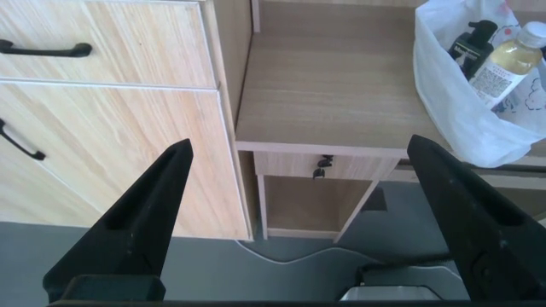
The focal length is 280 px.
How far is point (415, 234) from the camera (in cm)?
113.5
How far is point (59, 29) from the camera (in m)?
0.34
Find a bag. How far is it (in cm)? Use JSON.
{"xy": [490, 136], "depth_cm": 42.6}
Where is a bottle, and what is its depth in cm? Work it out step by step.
Pixel: (516, 55)
Endpoints: (497, 47), (526, 75)
Size in the image = sqrt((526 - 497)^2 + (75 - 47)^2) = 40 px
True size: about 5.9 cm
Depth = focal length * true size / size in the image = 280 * 5.9 / 40 = 41.3 cm
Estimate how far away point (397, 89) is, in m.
0.58
